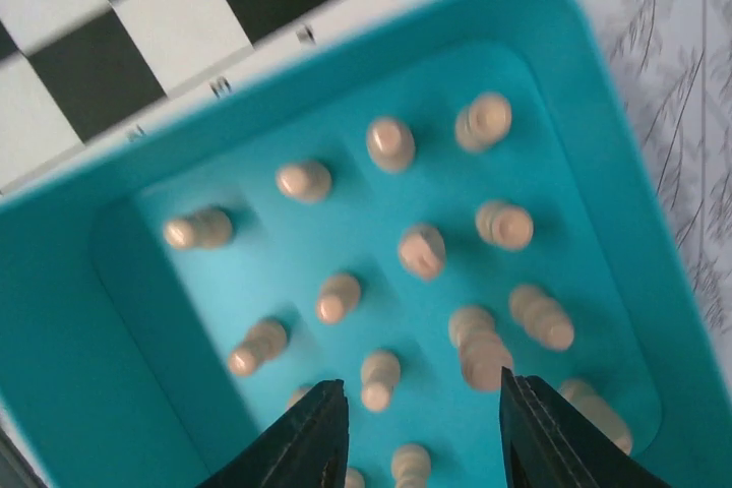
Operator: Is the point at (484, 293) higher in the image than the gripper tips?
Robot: Yes.
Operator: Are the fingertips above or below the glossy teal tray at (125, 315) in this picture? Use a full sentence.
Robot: The fingertips appear below the glossy teal tray at (125, 315) in the picture.
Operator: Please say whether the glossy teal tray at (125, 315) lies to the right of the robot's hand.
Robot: No.
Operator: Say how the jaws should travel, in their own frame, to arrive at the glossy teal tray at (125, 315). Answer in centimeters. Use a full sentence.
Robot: Measured from the fingertips in the gripper's own frame, the glossy teal tray at (125, 315) lies 12.1 centimeters to the left, 2.5 centimeters down and 6.7 centimeters forward.
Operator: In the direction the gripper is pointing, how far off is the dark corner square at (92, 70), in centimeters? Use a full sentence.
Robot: To be level with the dark corner square at (92, 70), the gripper must still advance 9.7 centimeters.
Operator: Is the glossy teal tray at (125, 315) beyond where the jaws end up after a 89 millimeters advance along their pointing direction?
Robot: No.
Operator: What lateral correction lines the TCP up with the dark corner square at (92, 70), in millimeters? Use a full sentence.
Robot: The lateral move that lines the hand up with the dark corner square at (92, 70) is 127 millimeters to the left.
